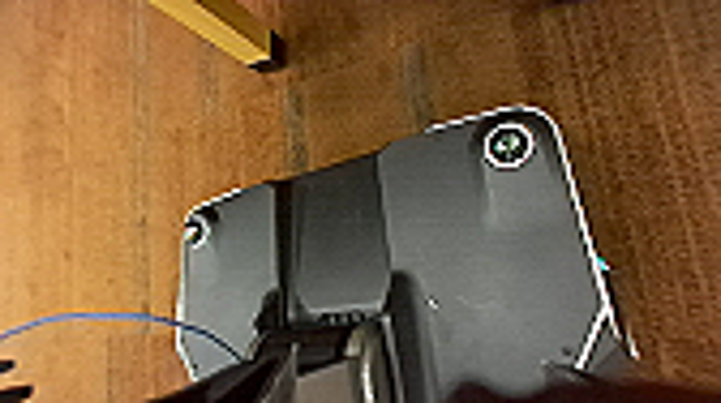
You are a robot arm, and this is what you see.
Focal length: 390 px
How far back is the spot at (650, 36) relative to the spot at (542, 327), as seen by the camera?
0.234 meters
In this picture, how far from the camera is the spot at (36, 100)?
1.677 meters
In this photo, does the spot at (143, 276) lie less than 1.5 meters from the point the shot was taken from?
yes
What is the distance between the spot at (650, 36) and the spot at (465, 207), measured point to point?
0.481 meters
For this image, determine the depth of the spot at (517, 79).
0.728 meters
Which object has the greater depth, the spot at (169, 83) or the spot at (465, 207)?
the spot at (169, 83)
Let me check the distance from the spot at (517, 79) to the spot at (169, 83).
1.028 meters
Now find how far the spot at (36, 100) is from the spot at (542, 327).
2.116 meters
